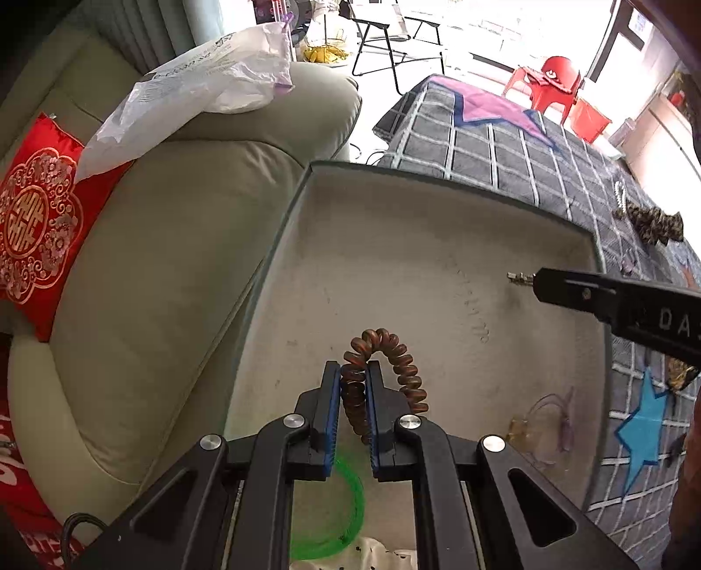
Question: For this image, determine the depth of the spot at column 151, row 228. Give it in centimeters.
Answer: Estimated at 28.8 cm.

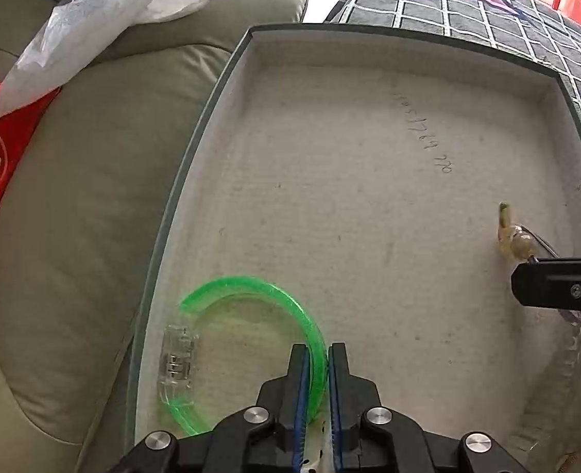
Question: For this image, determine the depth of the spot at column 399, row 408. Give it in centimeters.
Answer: Estimated at 11.5 cm.

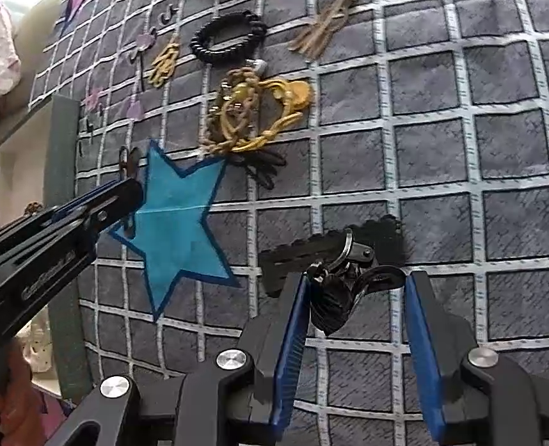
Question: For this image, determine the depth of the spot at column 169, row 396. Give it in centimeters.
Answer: Estimated at 7.4 cm.

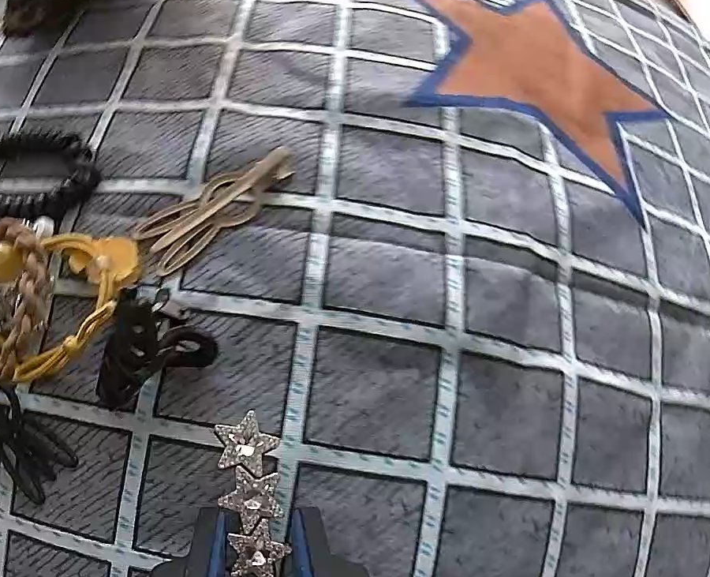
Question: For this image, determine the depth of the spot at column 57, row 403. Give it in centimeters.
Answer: Estimated at 12.3 cm.

